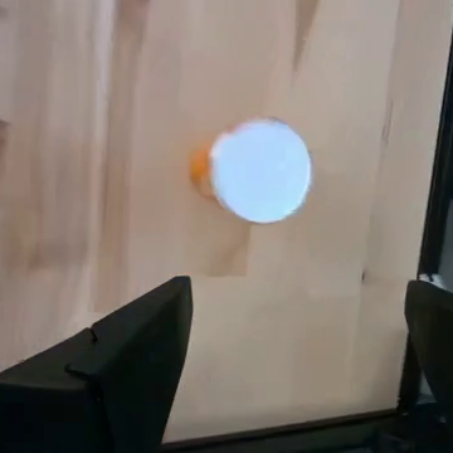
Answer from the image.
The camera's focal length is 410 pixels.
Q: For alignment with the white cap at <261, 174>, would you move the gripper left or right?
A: From the hand's current position, the white cap at <261, 174> is to the left.
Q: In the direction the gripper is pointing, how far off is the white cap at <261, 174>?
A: In the gripper's forward direction, the gap from the tips to the white cap at <261, 174> measures 81 millimeters.
